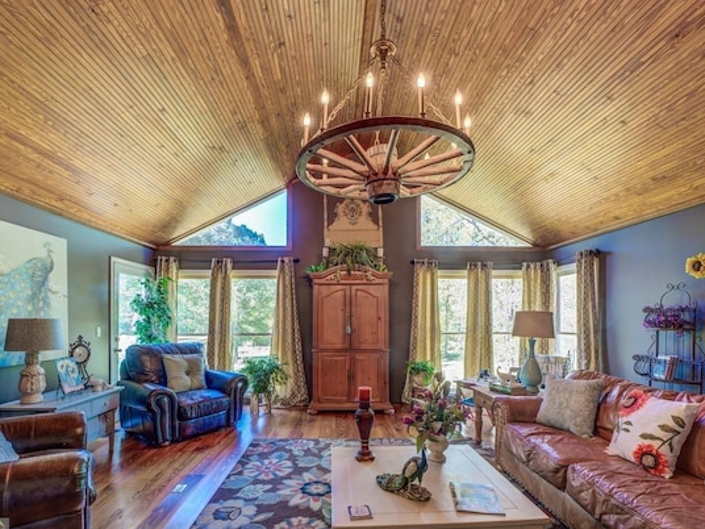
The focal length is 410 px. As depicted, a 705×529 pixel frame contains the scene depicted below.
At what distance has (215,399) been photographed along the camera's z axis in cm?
456

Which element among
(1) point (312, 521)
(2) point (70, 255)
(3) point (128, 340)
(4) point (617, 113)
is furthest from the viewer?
(3) point (128, 340)

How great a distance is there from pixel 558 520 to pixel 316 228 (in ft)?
14.9

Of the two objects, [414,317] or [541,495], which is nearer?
[541,495]

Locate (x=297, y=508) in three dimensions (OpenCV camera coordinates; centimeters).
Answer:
(-38, 170, 286)

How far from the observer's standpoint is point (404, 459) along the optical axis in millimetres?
2685

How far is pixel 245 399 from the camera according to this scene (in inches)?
234

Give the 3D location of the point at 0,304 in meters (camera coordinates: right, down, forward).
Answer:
(-2.85, 0.33, 3.30)

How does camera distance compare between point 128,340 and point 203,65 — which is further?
point 128,340

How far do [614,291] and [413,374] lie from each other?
2.69 metres

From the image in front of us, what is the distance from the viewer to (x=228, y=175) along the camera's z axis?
5.07 m

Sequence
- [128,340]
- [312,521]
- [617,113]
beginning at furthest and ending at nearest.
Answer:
[128,340], [617,113], [312,521]

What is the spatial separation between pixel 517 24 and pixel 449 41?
0.52 metres

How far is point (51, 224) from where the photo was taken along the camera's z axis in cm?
398

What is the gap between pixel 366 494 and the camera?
2.21m

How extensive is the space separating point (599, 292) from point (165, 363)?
517 cm

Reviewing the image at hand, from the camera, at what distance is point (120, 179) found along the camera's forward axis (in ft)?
13.2

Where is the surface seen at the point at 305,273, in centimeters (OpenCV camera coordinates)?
(-69, 13, 610)

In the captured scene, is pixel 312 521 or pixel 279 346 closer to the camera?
pixel 312 521

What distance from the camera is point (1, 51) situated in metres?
2.30

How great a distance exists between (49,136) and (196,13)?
146 cm

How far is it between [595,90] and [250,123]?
3048 millimetres

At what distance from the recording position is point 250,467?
3.59m
